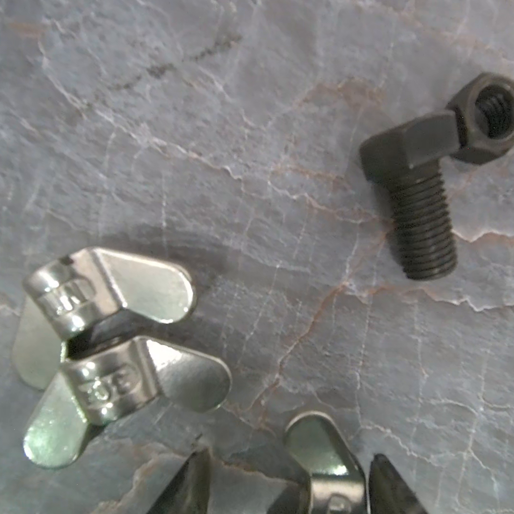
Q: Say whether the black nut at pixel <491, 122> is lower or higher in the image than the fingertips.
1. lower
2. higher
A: 2
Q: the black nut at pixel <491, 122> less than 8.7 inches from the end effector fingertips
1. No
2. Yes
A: 2
